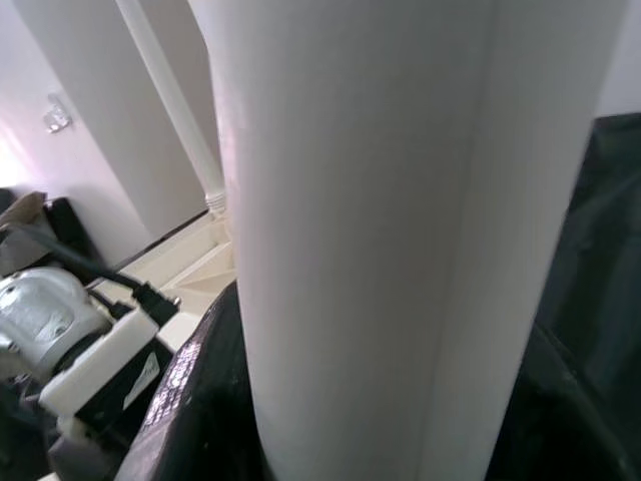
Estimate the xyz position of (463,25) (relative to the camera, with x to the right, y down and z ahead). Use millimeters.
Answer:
(15, -22, 43)

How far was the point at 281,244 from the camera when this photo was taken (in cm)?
5.6

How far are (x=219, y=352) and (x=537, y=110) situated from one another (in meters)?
0.054

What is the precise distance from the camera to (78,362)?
15.0cm

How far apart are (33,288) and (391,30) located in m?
0.200

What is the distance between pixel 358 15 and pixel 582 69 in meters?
0.027

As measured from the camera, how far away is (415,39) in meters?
0.043

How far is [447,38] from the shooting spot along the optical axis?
0.043 m

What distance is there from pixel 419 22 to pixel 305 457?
0.057 meters

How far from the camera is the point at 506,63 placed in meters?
0.045

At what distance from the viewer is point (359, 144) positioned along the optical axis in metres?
0.048

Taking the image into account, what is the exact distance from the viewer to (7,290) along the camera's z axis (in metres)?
0.180

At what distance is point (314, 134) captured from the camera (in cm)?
4.9

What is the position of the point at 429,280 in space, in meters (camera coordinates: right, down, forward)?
(0.015, 0.006, 0.054)

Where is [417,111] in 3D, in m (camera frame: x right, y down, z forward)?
(0.011, -0.014, 0.046)

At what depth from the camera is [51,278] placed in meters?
0.185

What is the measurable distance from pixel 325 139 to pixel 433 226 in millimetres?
17

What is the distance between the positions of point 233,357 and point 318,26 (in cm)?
4.6
